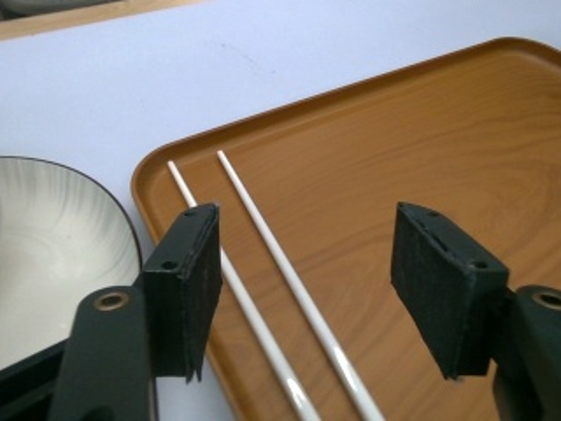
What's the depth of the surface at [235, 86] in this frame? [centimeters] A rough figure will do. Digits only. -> 30
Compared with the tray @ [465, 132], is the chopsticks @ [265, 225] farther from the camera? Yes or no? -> no
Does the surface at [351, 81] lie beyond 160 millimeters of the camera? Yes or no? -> yes
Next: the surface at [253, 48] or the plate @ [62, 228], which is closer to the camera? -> plate @ [62, 228]
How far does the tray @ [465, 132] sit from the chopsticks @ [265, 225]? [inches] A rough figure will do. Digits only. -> 7
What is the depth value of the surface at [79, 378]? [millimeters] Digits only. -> 50
